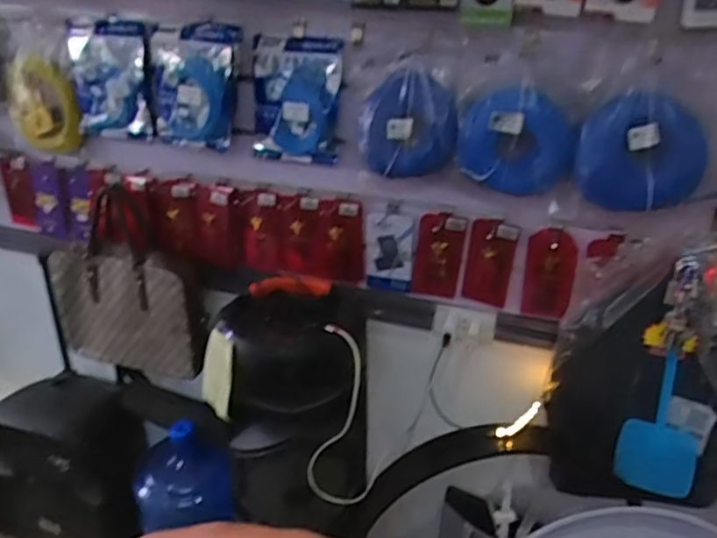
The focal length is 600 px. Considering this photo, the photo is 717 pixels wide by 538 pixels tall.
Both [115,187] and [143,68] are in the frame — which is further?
[115,187]

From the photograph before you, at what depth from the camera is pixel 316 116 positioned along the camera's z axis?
1031 mm

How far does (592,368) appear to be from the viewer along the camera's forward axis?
3.491 ft

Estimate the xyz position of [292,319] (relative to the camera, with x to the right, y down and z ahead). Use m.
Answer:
(-0.138, 0.105, 1.257)

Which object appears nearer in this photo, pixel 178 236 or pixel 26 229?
pixel 178 236

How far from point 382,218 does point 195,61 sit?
1.379 ft

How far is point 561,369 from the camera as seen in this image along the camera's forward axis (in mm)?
1077

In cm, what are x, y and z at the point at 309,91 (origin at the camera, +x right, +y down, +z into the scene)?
(-8.2, -30.0, 101.9)

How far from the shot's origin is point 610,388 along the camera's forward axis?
1079mm

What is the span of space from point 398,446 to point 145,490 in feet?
1.883

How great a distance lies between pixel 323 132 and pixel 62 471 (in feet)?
3.160

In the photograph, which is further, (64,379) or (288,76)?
(64,379)

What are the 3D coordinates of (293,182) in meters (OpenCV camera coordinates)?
(-0.122, -0.161, 1.128)

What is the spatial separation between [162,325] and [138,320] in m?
0.061

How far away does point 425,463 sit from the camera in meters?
1.068

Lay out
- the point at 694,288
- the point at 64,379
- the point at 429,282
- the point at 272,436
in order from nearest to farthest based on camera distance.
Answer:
1. the point at 694,288
2. the point at 272,436
3. the point at 429,282
4. the point at 64,379

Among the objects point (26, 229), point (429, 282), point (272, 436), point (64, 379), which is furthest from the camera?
point (64, 379)

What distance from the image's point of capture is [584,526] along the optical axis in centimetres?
109.5

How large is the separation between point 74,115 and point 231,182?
0.327 meters

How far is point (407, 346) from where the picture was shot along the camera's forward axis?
1.233 m

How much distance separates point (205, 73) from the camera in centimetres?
102.7

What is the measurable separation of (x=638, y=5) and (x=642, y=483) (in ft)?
2.619

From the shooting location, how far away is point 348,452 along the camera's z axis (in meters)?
1.043
